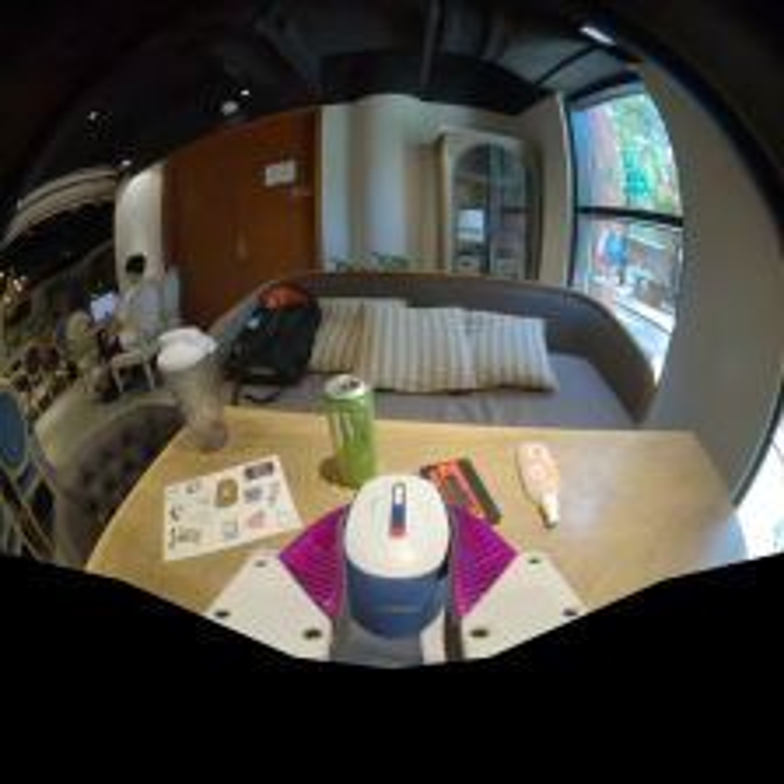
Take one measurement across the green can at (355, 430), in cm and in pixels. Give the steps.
True size ~ 4.8 cm
Edges: (334, 434), (372, 427)
Size in the image = sqrt((372 - 334)**2 + (434 - 427)**2) = 39 px
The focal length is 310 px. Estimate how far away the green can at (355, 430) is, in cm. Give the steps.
Distance from the camera = focal length * true size / size in the image = 310 * 4.8 / 39 = 38.2 cm
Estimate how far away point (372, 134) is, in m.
2.01
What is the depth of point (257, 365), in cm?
115.9
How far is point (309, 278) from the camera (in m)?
1.49
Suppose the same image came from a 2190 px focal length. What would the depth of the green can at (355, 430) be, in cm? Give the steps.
Distance from the camera = focal length * true size / size in the image = 2190 * 4.8 / 39 = 269.5 cm
